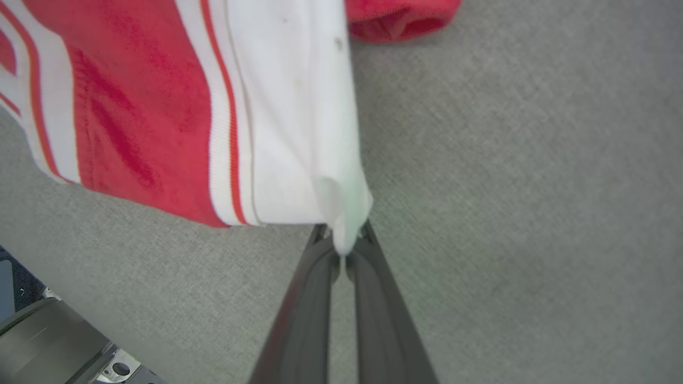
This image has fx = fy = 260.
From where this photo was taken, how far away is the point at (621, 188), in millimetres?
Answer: 120
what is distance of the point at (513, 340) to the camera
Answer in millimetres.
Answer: 132
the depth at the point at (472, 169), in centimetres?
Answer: 11.6
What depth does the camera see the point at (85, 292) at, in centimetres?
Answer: 13.8
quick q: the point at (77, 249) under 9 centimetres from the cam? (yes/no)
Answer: no
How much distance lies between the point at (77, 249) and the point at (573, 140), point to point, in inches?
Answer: 10.0
